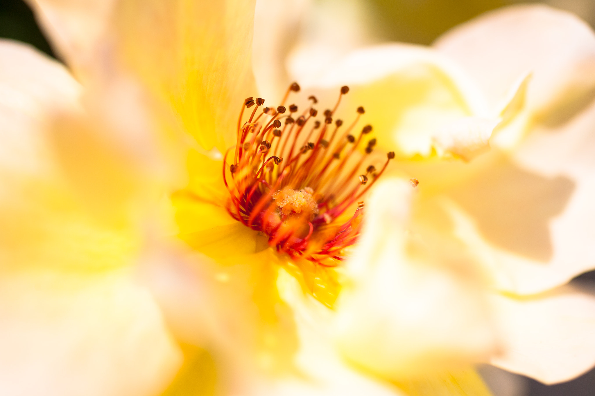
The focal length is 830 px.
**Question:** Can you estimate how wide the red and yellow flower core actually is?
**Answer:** 1.9cm

